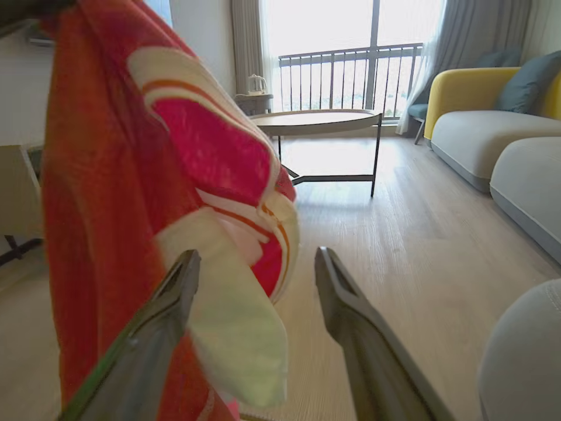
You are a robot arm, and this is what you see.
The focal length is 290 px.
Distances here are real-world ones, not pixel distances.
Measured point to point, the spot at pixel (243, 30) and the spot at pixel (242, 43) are 0.12 m apart.
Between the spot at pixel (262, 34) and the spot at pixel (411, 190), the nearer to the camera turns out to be the spot at pixel (411, 190).
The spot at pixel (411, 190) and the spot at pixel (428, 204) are 0.21 m apart.
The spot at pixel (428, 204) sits 1.49 m from the camera.
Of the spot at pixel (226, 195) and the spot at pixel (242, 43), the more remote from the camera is the spot at pixel (242, 43).
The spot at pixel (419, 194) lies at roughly 1.63 m from the camera.
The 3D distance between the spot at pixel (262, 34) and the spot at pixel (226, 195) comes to 3.30 m.
